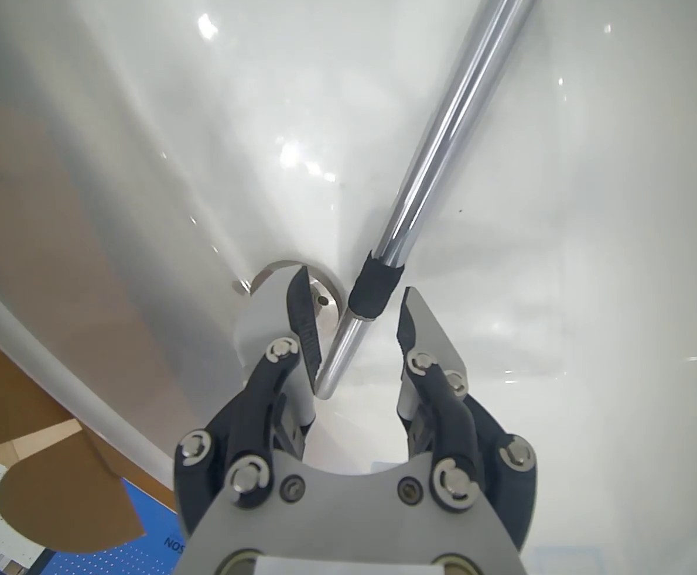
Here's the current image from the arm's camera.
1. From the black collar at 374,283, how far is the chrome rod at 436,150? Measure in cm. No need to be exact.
6 centimeters
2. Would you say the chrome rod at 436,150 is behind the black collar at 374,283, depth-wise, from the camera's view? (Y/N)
N
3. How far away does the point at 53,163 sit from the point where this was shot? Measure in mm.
105 millimeters
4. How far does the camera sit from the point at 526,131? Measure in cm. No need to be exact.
10 centimeters
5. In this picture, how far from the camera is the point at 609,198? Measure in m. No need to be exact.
0.11 meters
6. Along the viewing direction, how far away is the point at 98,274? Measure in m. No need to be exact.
0.11 meters
